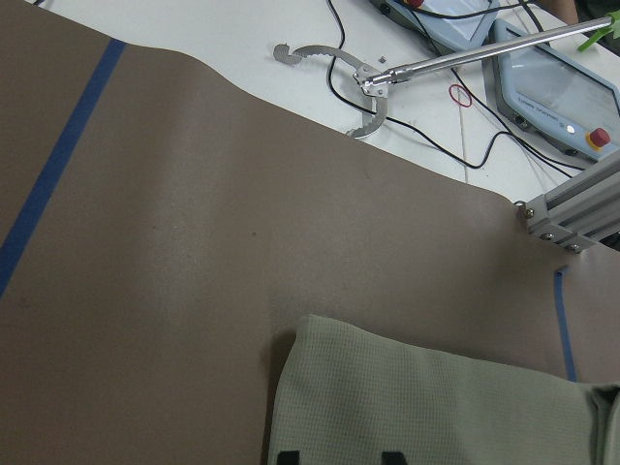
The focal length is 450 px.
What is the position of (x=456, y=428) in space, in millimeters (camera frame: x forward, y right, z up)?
(291, 94, -125)

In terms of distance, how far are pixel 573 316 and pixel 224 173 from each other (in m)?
0.320

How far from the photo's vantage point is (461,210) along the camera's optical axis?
38.6 centimetres

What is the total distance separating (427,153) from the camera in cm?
57.3

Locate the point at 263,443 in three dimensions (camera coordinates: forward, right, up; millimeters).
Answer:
(238, -25, -110)

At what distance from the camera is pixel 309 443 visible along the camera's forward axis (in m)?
0.249

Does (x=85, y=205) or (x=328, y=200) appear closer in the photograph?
(x=85, y=205)

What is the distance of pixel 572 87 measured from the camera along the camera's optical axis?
2.566 ft

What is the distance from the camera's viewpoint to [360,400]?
266 millimetres

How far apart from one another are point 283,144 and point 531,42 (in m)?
0.576

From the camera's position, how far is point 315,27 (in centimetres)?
58.5

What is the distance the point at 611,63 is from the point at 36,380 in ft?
3.868

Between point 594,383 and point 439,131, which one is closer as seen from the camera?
point 594,383

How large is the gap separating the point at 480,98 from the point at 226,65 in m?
0.399

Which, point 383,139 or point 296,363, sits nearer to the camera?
point 296,363

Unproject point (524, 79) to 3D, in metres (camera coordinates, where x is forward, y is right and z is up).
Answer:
(0.718, 0.341, 0.248)

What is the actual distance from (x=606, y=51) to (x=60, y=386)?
1.200m

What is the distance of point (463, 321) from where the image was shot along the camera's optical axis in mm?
335

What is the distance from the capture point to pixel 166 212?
0.887ft

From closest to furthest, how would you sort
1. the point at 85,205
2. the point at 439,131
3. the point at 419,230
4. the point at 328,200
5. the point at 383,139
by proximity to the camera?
the point at 85,205, the point at 328,200, the point at 419,230, the point at 383,139, the point at 439,131

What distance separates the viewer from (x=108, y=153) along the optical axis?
271 millimetres

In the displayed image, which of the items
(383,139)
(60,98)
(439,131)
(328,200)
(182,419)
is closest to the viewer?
(182,419)

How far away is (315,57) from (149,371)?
44.7cm
